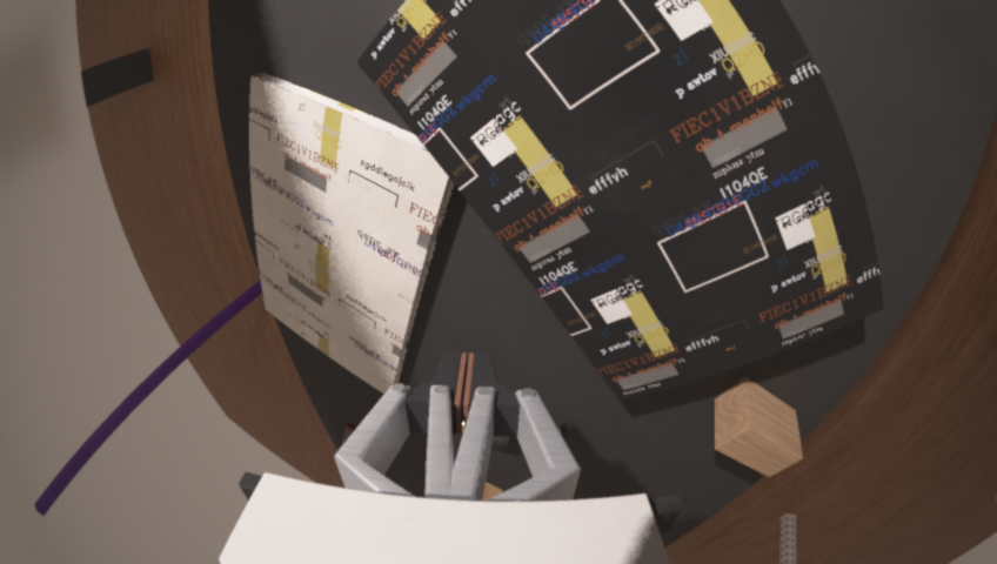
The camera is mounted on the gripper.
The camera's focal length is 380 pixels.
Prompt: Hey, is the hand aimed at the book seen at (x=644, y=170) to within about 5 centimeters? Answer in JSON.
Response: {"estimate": false}

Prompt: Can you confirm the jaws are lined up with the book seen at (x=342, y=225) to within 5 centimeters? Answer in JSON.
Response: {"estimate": false}

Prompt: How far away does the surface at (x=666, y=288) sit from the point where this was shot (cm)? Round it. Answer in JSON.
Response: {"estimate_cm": 16}

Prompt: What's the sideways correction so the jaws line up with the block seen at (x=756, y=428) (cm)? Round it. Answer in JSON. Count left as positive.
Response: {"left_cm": -15}

